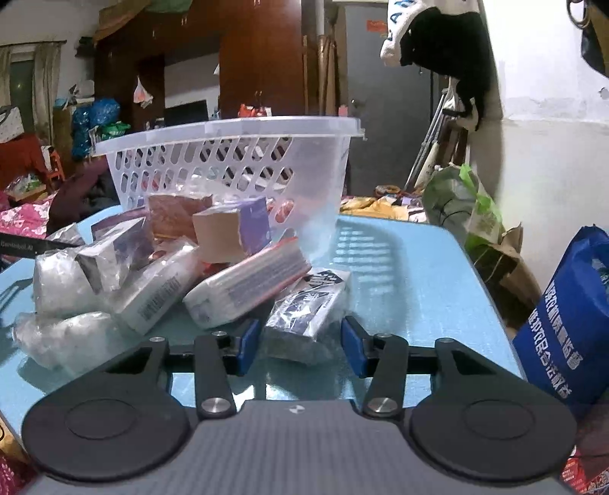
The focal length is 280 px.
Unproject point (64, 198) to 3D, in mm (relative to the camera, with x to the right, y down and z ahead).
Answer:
(-1035, -242, 899)

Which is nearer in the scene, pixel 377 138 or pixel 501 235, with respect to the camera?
pixel 501 235

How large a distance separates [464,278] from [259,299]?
19.5 centimetres

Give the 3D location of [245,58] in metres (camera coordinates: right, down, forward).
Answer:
(-0.474, -1.665, 1.975)

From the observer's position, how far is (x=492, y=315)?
0.606ft

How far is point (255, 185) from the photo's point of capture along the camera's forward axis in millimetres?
225

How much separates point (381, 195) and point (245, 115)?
1.407m

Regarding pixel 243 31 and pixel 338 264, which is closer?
pixel 338 264

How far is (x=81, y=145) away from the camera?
2288mm

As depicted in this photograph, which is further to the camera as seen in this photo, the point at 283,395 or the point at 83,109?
the point at 83,109

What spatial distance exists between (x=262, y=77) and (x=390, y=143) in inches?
49.59

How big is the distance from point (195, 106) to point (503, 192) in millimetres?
2816

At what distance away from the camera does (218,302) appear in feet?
0.436

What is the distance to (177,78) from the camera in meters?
2.627

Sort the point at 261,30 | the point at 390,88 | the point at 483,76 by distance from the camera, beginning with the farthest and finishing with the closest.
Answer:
the point at 390,88, the point at 261,30, the point at 483,76

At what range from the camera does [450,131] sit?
1.343 meters

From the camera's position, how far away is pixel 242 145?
0.687ft

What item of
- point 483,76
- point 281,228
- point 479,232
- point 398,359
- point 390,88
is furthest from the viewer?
point 390,88

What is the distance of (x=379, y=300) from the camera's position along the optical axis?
0.687 feet

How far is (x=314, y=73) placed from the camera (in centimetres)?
214.5

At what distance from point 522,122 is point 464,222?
1.365ft

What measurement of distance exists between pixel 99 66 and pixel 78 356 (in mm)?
3925

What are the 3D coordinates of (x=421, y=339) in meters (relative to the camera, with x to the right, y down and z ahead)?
(0.079, 0.056, 0.169)
